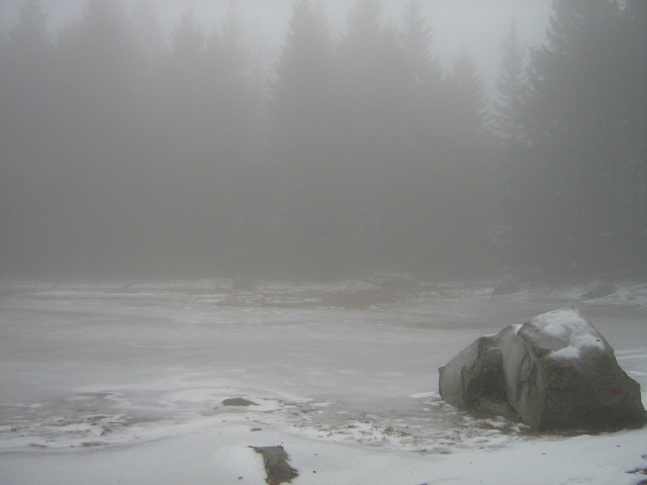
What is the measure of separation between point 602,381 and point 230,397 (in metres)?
4.13

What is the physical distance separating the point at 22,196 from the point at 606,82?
109 ft

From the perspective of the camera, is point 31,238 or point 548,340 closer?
point 548,340

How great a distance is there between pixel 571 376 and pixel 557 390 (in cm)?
19

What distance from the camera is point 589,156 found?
1003 inches

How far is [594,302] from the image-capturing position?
20016 millimetres

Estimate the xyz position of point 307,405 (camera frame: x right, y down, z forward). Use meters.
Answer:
(-0.19, 1.94, 6.50)

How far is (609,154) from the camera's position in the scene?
2506 centimetres

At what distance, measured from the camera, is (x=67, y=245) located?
32.5m

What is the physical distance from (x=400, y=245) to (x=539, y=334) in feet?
84.2

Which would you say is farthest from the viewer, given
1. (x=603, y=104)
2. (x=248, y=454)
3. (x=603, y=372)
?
(x=603, y=104)

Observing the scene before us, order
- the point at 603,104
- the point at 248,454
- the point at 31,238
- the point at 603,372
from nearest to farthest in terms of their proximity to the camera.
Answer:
the point at 248,454 → the point at 603,372 → the point at 603,104 → the point at 31,238

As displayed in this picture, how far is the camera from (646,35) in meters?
25.3

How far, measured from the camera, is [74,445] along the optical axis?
4.75m

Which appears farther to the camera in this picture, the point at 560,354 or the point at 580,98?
the point at 580,98

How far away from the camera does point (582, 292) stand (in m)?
22.2

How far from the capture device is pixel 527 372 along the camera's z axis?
5.68 m

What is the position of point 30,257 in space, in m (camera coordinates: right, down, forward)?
(-17.29, 0.87, 32.34)

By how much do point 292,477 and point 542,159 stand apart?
1070 inches

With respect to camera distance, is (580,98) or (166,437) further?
(580,98)

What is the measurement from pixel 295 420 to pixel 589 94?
2573 centimetres

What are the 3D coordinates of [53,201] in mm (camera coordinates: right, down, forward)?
(-16700, -2528, 33812)

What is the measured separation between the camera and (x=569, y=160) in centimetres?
2627
